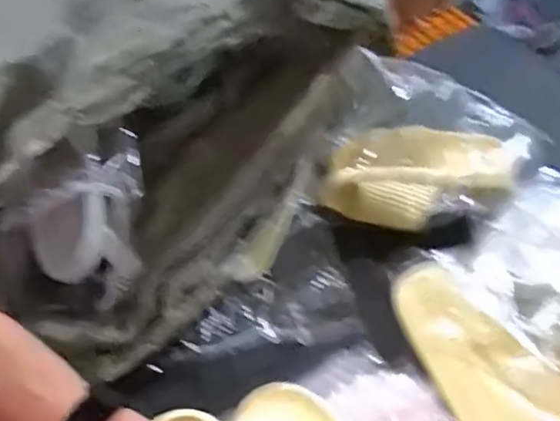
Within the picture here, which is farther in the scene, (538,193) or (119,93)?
(538,193)

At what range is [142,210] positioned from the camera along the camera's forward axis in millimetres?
680

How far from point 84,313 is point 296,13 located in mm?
397

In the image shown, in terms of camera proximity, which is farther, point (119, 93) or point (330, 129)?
point (330, 129)

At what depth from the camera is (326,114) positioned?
2.239 ft

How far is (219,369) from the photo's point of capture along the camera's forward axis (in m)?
0.599

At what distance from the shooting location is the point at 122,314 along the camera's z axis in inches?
22.94

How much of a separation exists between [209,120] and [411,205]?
10.42 inches

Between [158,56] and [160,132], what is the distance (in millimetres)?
174

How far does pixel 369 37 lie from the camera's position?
75.5 centimetres

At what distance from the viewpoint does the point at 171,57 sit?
547mm

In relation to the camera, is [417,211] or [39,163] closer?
[39,163]

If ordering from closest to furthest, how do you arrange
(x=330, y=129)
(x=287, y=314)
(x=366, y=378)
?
(x=366, y=378), (x=287, y=314), (x=330, y=129)

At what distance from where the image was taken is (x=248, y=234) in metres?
0.640

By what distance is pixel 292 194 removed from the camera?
2.239 ft

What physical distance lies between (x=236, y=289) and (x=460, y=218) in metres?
0.275

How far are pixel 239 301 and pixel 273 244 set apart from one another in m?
0.080

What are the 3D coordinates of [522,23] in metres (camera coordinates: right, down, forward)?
(0.790, -0.610, 1.985)

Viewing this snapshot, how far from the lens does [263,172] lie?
64.5 cm

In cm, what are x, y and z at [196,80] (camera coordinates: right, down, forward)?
(-9.5, -14.6, 64.0)

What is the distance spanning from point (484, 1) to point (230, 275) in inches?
66.62

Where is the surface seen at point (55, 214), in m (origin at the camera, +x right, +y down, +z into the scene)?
(-0.193, 0.003, 0.469)

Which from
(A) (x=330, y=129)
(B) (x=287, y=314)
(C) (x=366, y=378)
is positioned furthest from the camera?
(A) (x=330, y=129)
